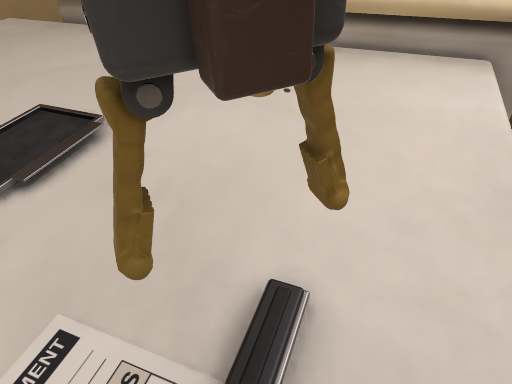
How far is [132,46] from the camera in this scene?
103mm

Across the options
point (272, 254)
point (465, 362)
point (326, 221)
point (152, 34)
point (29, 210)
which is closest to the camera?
point (152, 34)

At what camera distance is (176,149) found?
0.545 metres

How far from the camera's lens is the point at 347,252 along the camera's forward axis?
0.379 m

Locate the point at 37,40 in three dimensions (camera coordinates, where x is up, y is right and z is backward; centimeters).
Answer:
(43.4, -62.6, -100.2)

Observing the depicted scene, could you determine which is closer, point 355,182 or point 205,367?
point 205,367

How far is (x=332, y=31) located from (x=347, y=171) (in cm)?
37.7

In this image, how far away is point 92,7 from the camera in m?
0.096

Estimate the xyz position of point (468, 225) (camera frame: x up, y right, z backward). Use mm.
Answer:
(-39, 245, -404)

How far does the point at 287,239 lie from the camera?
0.396m

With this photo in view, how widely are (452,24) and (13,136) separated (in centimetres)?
91.6

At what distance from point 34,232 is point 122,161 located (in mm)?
357

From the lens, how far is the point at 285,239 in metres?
0.397

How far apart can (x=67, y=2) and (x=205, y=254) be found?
1.142 meters

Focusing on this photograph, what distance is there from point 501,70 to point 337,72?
38.8 cm

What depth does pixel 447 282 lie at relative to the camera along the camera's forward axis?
13.65 inches

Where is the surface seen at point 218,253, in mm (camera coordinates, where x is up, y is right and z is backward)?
(-68, -41, -384)

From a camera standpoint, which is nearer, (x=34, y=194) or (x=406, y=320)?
(x=406, y=320)

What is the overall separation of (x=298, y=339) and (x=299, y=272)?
7.2cm

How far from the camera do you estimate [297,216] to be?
424 mm

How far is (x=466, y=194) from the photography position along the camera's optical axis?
1.457ft

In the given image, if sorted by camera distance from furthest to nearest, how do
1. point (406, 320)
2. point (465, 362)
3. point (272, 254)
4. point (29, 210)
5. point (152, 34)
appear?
point (29, 210) → point (272, 254) → point (406, 320) → point (465, 362) → point (152, 34)

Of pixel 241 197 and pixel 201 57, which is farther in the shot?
pixel 241 197
